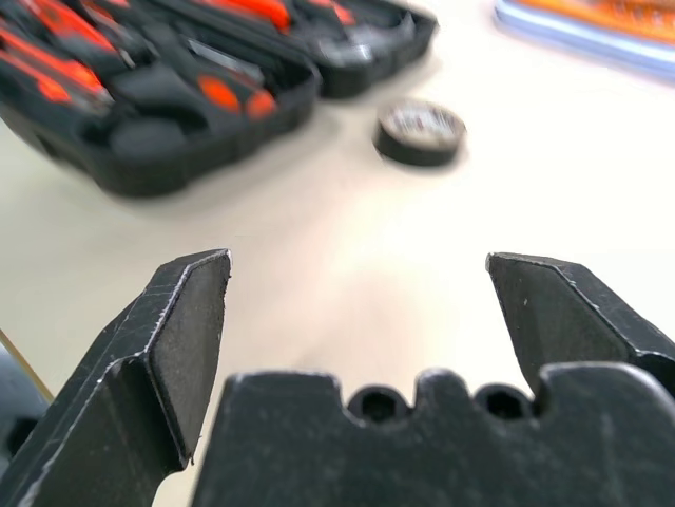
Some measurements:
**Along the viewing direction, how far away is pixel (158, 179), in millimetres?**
190

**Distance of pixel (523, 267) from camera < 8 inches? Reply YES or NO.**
YES

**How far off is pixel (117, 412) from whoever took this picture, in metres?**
0.056

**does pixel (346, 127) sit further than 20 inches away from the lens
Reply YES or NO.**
NO

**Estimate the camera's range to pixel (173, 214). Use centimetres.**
19.7

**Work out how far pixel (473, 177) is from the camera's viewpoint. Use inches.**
9.6

